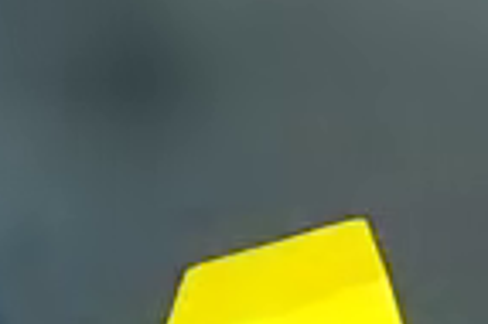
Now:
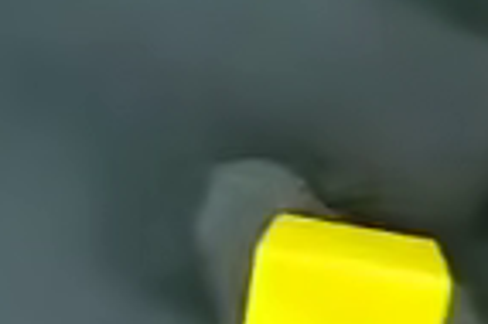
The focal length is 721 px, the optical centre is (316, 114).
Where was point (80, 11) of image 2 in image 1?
out of view
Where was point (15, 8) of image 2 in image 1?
out of view
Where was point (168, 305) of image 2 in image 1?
out of view
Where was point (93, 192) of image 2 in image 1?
out of view
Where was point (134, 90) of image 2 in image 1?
out of view
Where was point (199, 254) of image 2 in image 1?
out of view
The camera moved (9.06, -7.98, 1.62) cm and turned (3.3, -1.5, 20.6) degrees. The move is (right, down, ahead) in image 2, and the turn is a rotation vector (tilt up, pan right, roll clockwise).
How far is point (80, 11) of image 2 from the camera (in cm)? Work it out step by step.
Same point in image 1: out of view, so can't triangulate
Depth ≈ 13.8 cm
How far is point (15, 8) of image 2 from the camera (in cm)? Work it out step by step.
Same point in image 1: out of view, so can't triangulate
Depth ≈ 13.9 cm
